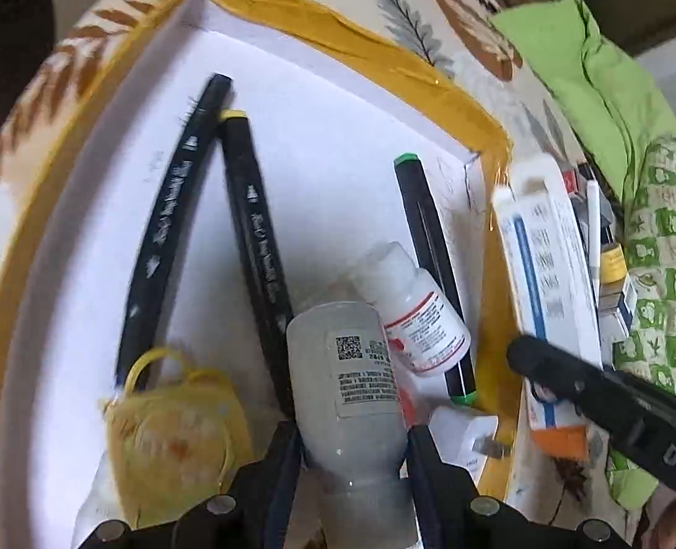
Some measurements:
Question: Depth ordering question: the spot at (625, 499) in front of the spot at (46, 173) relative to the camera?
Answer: No.

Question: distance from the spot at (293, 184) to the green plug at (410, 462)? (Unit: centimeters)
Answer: Not in view.

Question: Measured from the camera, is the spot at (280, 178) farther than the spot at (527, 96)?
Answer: No.

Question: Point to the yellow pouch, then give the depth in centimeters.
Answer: (171, 441), 9.8 cm

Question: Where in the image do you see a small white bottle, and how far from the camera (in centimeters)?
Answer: (419, 311), 16.2 cm

